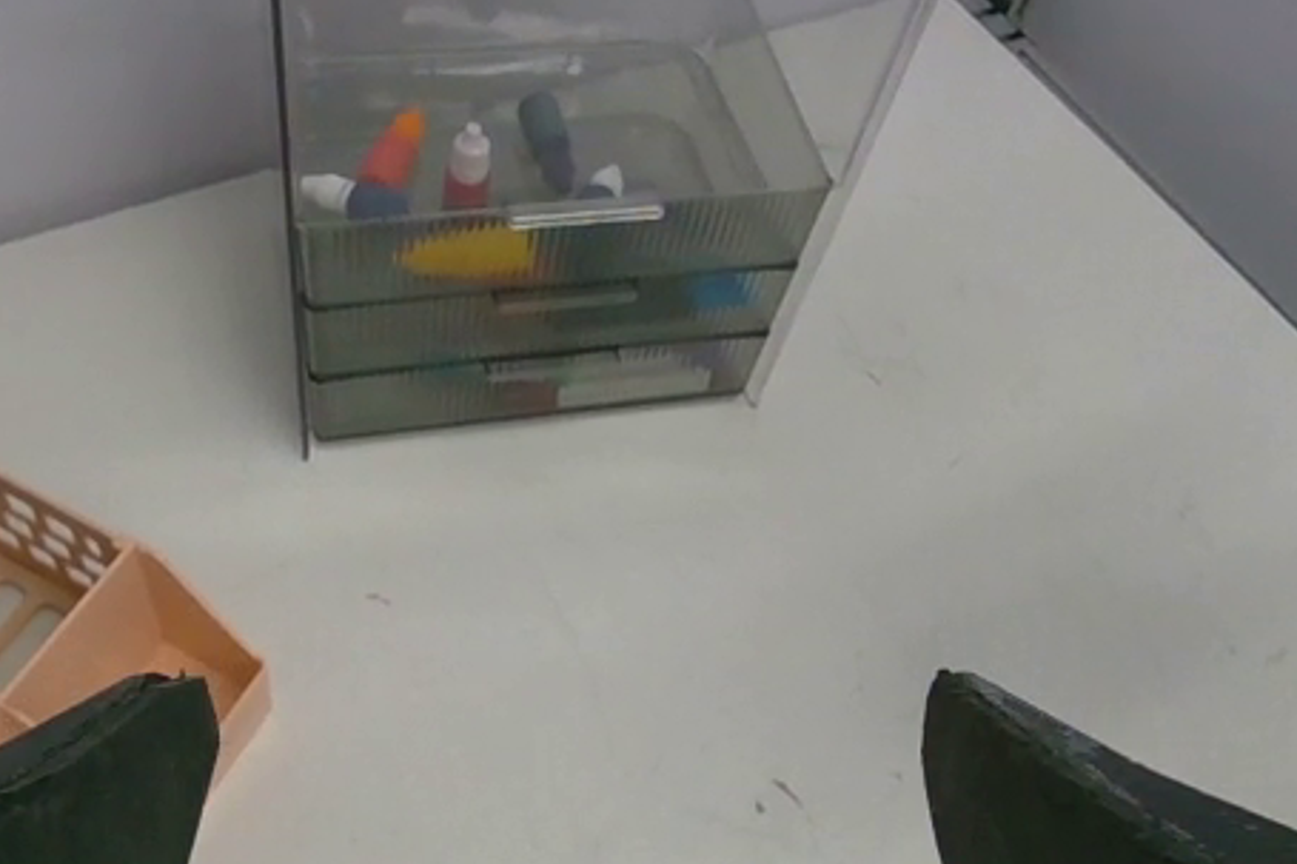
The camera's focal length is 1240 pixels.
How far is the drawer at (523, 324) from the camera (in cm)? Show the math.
Actual span ≈ 23.6 cm
Edges: (308, 343), (780, 303)
Span in pixels = sqrt((780 - 308)^2 + (343 - 303)^2) = 474 px
Distance from the camera = focal length * actual span / span in pixels = 1240 * 23.6 / 474 = 61.7 cm
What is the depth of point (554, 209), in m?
0.536
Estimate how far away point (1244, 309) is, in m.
0.798
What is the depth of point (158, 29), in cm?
64.1
